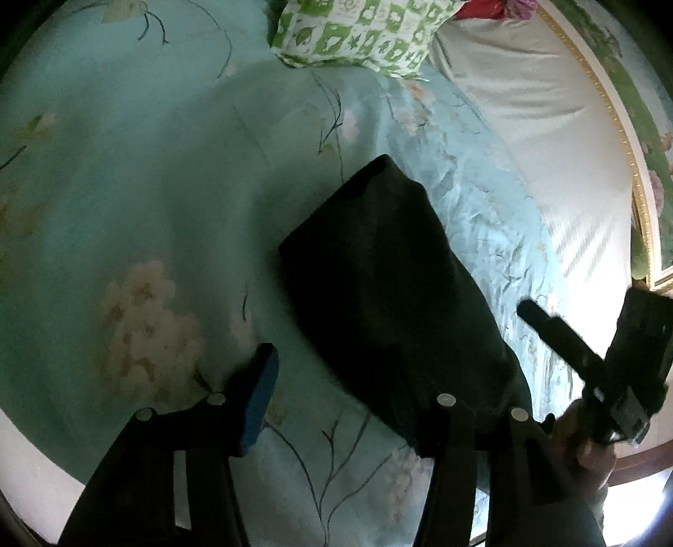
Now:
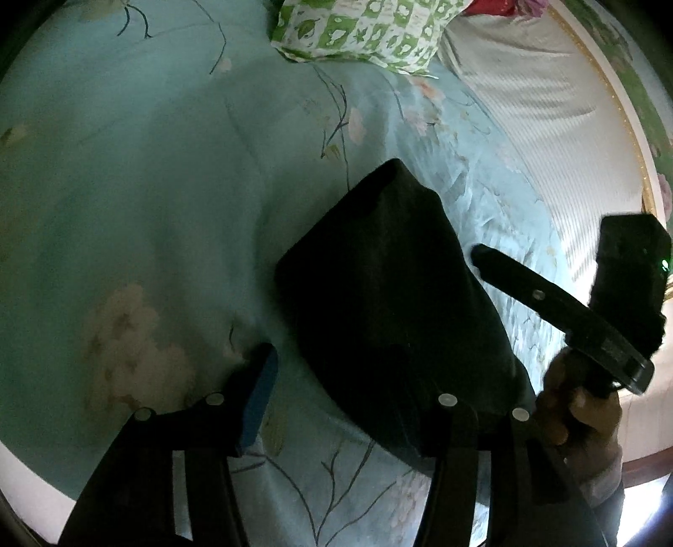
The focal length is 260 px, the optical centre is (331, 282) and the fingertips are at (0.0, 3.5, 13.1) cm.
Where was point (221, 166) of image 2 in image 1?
[228, 160]
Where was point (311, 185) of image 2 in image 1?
[309, 178]
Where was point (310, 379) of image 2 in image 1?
[310, 353]
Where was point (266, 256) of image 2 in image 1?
[270, 238]
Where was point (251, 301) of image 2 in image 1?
[258, 278]
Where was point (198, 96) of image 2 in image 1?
[207, 99]
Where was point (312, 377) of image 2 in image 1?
[313, 351]
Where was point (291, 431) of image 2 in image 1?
[294, 402]
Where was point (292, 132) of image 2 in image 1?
[292, 132]
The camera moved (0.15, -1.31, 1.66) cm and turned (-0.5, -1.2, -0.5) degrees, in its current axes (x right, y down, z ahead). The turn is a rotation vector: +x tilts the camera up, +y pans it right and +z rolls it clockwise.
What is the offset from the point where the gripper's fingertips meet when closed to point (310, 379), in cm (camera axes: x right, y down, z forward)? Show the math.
Match in image 1: (310, 353)
Lens distortion: too large to triangulate
Depth ≈ 12.8 cm
Right of the camera ≈ -1.1 cm
Down from the camera ≈ 5.0 cm
From the fingertips = (right, down, depth) − fingertips = (-1.1, 5.0, 12.8) − (0.0, 3.5, 13.1) = (-1.1, 1.5, -0.3) cm
Between the fingers? maybe
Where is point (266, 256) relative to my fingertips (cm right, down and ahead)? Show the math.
Match in image 1: (270, 238)
Lens distortion: small
Corrected for the turn = (270, 238) rotated by (0.5, 1.2, 0.5) degrees = (276, 235)
Shift in y = 235 − 256 = -21 px
Pixels from centre = 235 − 282 = -47 px
Depth = (focal length × move down − pixels from centre × move ahead) / shift = (260 × (-1.31) − (-47) × 1.66) / (-21) = (-340.6 − (-78.02)) / (-21) = -262.58 / (-21) = 12.5 cm
Right of the camera = (x − centre x) × depth / focal length = (266 − 331) × 12.5 / 260 = -3.1 cm
Down from the camera = (y − centre y) × depth / focal length = (256 − 282) × 12.5 / 260 = -1.2 cm
From the fingertips = (right, down, depth) − fingertips = (-3.1, -1.2, 12.5) − (0.0, 3.5, 13.1) = (-3.1, -4.7, -0.6) cm
Between the fingers? no
